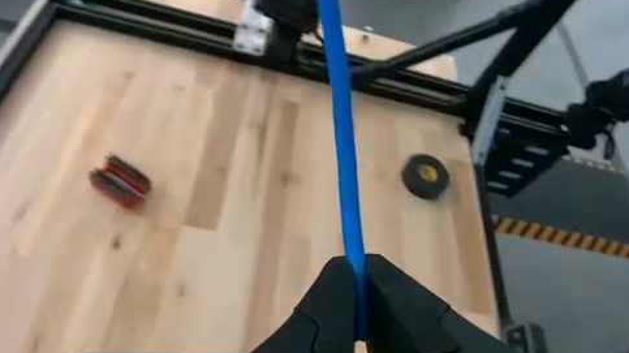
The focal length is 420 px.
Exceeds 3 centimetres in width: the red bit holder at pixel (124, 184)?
Yes
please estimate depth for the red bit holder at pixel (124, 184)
533 millimetres
